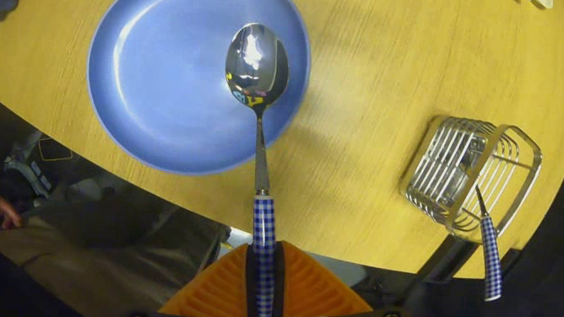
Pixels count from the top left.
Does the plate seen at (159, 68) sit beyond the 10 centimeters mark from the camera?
yep
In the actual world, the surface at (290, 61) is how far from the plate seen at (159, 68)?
About 12.1 centimeters, straight-line.
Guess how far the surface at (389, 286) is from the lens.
About 128.4 centimeters.
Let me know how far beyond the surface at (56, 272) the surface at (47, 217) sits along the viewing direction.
Just about 9.1 centimeters.
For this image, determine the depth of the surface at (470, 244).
About 28.6 centimeters from the camera.
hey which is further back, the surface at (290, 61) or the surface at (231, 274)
I think the surface at (290, 61).
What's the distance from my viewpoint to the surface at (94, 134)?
The depth is 24.9 centimeters.
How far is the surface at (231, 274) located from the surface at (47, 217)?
About 38.4 centimeters, straight-line.
